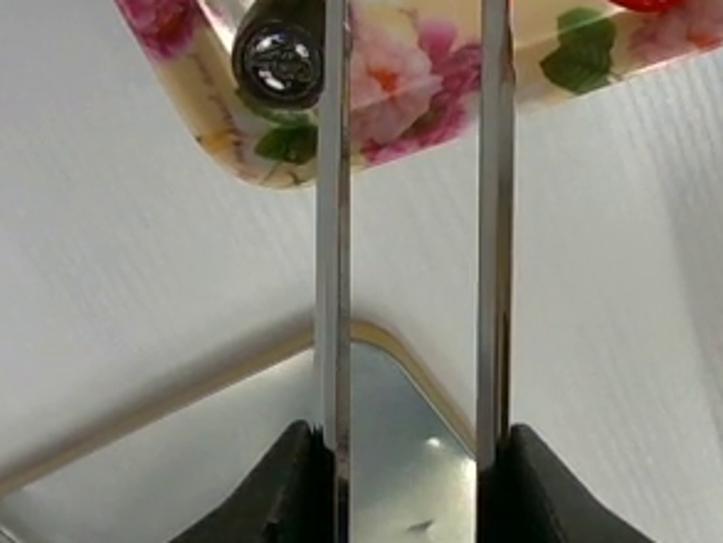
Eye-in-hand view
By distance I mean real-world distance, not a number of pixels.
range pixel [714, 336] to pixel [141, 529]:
21 cm
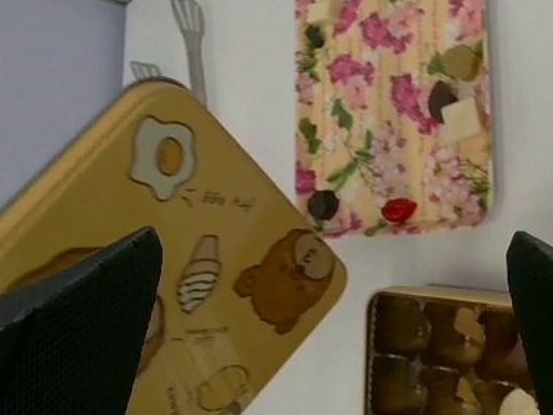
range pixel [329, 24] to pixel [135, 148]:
36 cm
